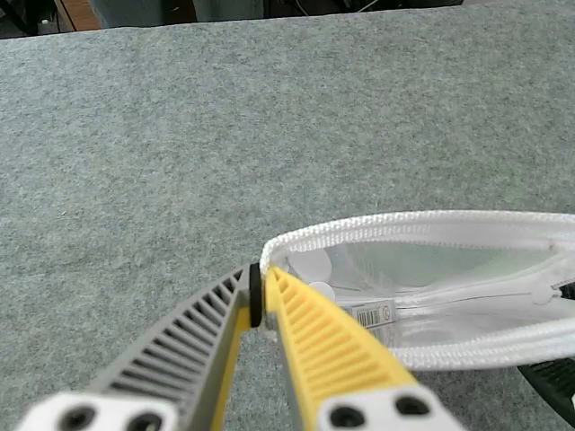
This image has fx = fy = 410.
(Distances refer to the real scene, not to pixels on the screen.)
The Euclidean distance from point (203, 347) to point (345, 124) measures 283 mm.
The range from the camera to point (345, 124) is 346 mm.
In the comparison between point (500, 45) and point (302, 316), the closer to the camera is point (302, 316).
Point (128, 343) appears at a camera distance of 283 mm.
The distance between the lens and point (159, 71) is 361 mm.
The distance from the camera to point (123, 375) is 85 mm.
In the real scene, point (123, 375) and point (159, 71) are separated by 327 mm, point to point.
